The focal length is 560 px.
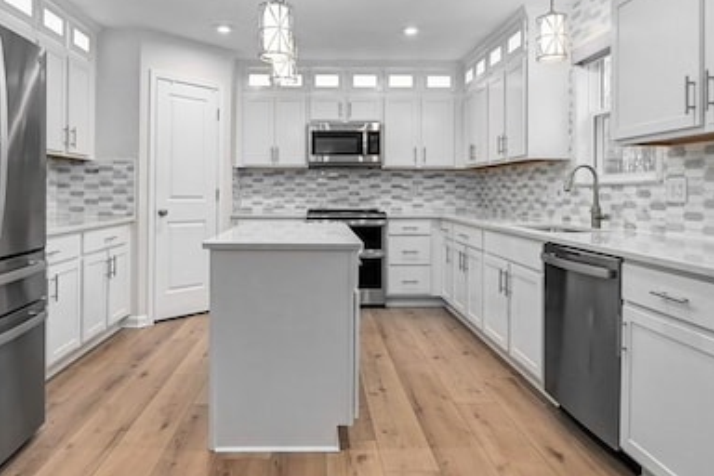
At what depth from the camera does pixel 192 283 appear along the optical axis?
4.97 m

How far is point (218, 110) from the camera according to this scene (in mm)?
5104

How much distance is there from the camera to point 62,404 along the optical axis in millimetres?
2926

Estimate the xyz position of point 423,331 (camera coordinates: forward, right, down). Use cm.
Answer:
(459, 51, 73)

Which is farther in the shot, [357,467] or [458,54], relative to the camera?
[458,54]

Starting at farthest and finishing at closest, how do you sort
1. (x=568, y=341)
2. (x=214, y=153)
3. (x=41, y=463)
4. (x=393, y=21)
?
1. (x=214, y=153)
2. (x=393, y=21)
3. (x=568, y=341)
4. (x=41, y=463)

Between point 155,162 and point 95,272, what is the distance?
1.19 m

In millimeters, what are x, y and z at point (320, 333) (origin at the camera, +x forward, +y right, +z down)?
(2441, -162, 400)

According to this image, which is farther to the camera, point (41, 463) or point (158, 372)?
point (158, 372)

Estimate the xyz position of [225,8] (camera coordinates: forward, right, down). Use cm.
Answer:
(391, -96, -167)

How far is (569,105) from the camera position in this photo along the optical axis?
401 cm

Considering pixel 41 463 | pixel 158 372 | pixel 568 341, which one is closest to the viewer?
pixel 41 463

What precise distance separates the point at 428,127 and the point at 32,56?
3.99 meters

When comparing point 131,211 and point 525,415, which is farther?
point 131,211

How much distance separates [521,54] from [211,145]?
2756 millimetres

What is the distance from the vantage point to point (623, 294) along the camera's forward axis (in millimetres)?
2269

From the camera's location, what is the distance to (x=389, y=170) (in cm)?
579

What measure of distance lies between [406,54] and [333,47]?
0.75 metres

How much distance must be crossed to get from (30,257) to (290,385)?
1224 millimetres

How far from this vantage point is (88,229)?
3.59 meters

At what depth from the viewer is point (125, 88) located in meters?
4.49

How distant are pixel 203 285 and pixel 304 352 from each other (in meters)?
2.87

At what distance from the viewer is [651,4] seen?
2464 mm
